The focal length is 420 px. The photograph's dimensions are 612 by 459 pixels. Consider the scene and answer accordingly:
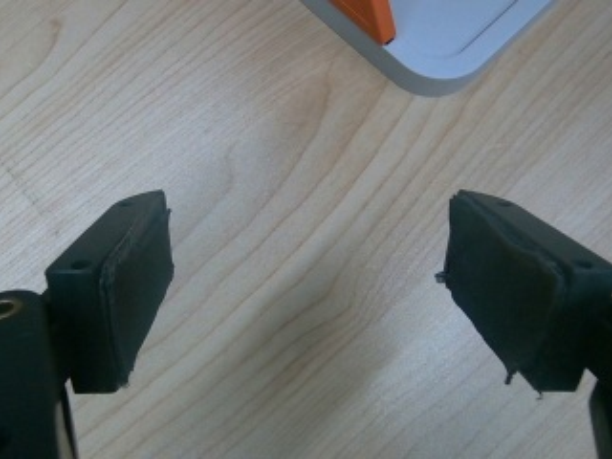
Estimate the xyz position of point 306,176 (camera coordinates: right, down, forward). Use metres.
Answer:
(0.000, -0.020, 0.161)

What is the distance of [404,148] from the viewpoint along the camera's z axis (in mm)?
165

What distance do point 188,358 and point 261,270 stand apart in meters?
0.040

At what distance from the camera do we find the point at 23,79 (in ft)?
0.542

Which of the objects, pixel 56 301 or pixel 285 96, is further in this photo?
pixel 285 96

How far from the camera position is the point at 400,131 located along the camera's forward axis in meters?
0.167

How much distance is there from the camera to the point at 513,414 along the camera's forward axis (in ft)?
0.476

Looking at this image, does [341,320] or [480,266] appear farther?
[341,320]

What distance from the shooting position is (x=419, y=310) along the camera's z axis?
0.151 meters

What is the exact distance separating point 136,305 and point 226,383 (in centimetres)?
7.2

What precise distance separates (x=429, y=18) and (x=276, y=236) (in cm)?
10.7

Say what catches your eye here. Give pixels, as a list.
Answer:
- orange leg (368, 18)

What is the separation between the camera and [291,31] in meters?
0.175

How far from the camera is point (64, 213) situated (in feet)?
0.504

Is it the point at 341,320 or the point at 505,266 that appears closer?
the point at 505,266

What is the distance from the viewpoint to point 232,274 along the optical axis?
15.1 centimetres

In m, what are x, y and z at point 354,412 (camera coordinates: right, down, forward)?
(0.017, 0.063, 0.143)

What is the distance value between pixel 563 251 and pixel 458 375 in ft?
0.277
